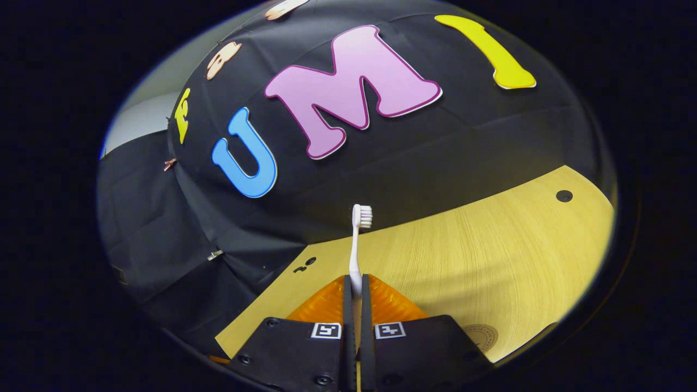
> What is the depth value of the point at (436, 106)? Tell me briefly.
From the lens, the point at (436, 106) is about 298mm away.
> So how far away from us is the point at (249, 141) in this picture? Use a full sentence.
Seen from the camera, the point at (249, 141) lies at a depth of 469mm.
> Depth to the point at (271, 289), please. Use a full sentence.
The z-distance from the camera to the point at (271, 289) is 523mm.
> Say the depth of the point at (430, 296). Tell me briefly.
The point at (430, 296) appears at a camera distance of 241mm.
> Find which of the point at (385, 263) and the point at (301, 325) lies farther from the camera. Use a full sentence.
Given the point at (385, 263) and the point at (301, 325), the farther one from the lens is the point at (385, 263).
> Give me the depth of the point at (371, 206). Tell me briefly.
The point at (371, 206) sits 523mm from the camera.
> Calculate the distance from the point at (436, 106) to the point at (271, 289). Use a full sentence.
From the point at (436, 106) to the point at (271, 289) it is 804mm.
